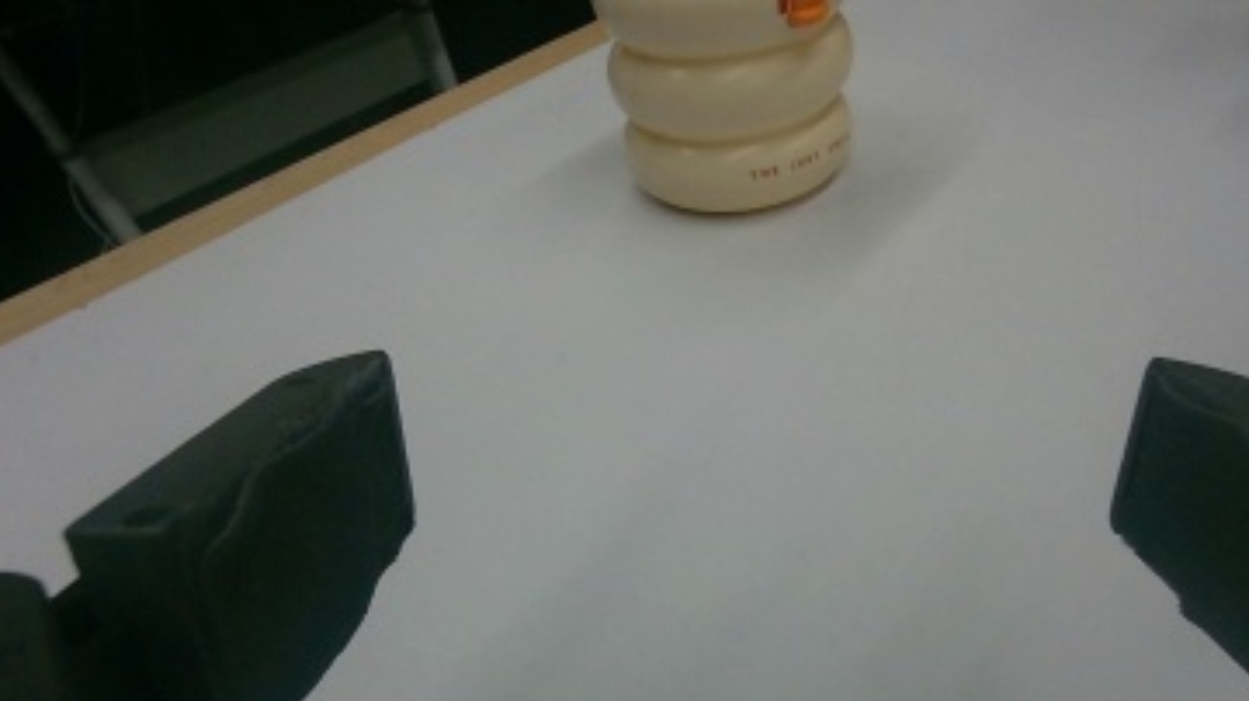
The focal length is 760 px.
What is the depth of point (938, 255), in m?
0.289
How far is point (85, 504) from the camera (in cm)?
24.3
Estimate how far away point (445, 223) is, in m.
0.358
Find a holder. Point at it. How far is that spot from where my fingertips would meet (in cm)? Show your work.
Where the fingertips would meet: pixel (775, 430), depth ≈ 11.2 cm
Holder: pixel (726, 109), depth ≈ 28.9 cm
Ahead = object depth - fingertip depth = 28.9 - 11.2 = 17.7 cm
Right of the fingertips ≈ -0.3 cm
Down from the fingertips ≈ -12.0 cm
Straight-line distance = sqrt(ahead^2 + right^2 + down^2) = sqrt(17.7^2 + (-0.3)^2 + (-12.0)^2) = 21.4 cm
